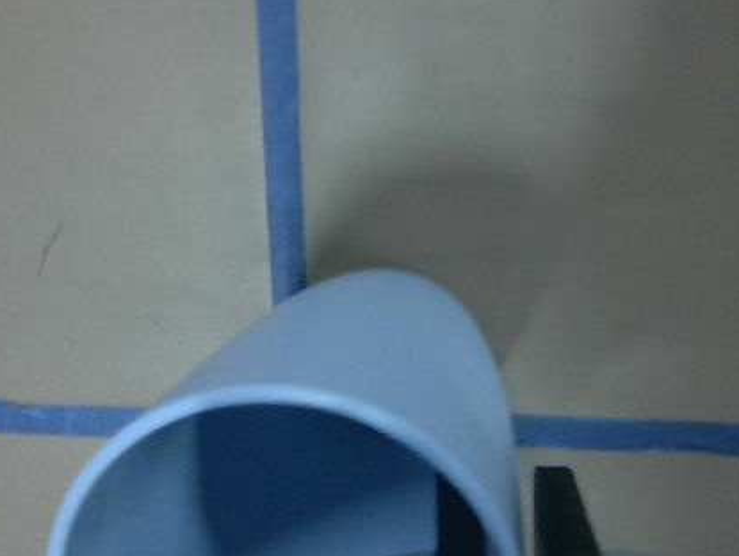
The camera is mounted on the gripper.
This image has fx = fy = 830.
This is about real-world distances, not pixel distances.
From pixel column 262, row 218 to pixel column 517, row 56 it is 8 cm.
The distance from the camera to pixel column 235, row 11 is 21 cm.
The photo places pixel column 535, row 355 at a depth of 23 cm.
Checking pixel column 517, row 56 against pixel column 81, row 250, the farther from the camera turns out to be pixel column 81, row 250.
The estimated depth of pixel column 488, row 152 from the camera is 21 cm.
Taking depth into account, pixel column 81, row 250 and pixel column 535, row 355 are 13 cm apart.
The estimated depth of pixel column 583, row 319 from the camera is 22 cm.
